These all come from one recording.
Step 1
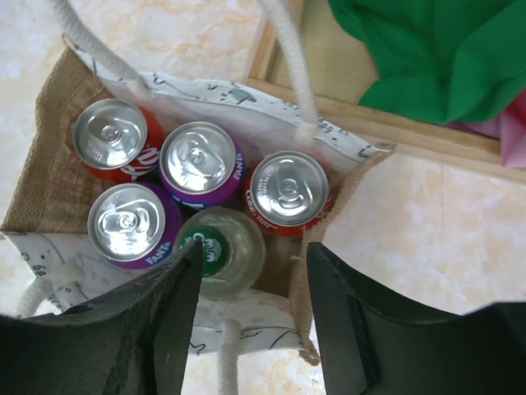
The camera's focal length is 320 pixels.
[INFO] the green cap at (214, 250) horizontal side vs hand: Left
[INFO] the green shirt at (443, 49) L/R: Right
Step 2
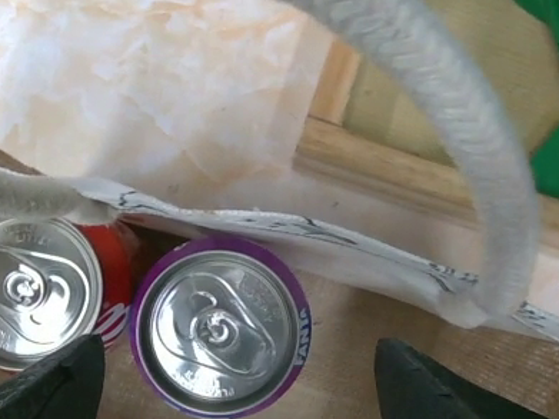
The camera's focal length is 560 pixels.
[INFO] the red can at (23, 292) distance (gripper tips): 8.1 cm
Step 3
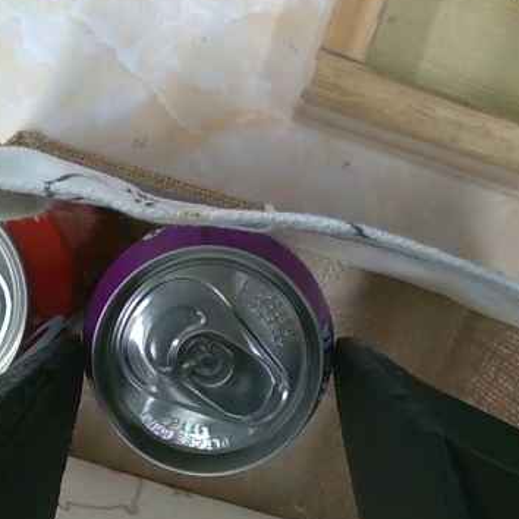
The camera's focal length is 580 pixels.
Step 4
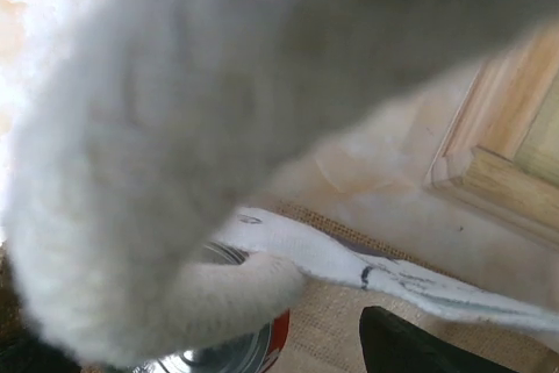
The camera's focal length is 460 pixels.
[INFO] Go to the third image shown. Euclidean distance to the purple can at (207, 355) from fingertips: 1.6 cm
